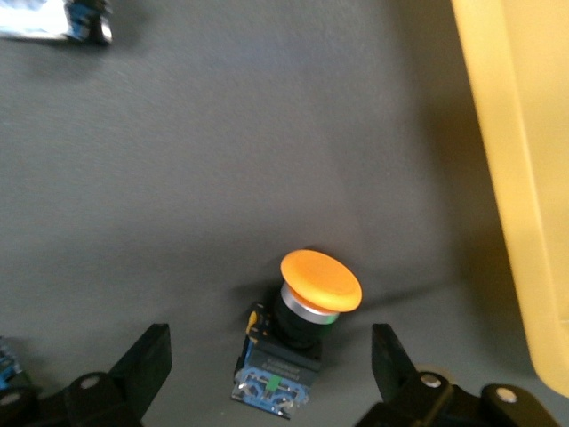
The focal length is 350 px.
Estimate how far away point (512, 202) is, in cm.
13.0
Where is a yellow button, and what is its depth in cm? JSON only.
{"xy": [318, 277], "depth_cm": 15.6}
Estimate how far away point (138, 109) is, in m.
0.155
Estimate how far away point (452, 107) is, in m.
0.151
